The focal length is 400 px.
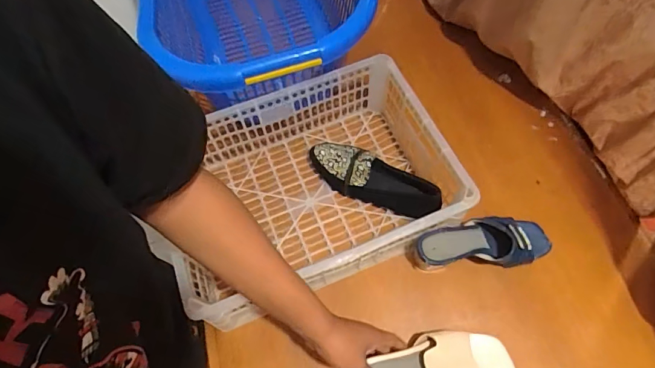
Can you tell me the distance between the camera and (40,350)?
22.6 centimetres

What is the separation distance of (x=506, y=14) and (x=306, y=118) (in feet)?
1.299

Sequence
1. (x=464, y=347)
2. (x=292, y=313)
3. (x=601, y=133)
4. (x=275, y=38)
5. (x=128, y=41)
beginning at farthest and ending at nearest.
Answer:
(x=275, y=38), (x=601, y=133), (x=464, y=347), (x=292, y=313), (x=128, y=41)

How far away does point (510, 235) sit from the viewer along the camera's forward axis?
0.648 m

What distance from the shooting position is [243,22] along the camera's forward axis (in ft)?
3.179

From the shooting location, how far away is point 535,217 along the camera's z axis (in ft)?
2.290

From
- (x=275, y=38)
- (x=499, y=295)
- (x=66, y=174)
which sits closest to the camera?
(x=66, y=174)

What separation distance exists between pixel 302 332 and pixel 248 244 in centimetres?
13.5

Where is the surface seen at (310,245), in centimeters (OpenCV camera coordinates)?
(-3.0, 10.8, 70.1)

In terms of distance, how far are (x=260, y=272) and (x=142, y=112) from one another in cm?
22.8

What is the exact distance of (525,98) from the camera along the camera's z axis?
806 mm

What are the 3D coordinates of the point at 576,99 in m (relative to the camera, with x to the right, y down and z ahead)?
(0.455, -0.154, 0.732)

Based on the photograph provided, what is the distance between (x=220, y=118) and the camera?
0.685m

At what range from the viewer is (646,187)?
65.1 centimetres

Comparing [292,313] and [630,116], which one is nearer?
[292,313]

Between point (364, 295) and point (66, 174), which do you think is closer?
point (66, 174)

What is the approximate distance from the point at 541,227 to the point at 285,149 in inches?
18.99

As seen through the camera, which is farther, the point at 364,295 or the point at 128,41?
the point at 364,295

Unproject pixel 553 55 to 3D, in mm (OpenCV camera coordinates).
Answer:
(374, -213, 662)

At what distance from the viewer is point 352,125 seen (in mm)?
808

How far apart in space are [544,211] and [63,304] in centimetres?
71.3

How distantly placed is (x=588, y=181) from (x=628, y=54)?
0.254 metres

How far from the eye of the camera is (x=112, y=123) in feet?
0.924
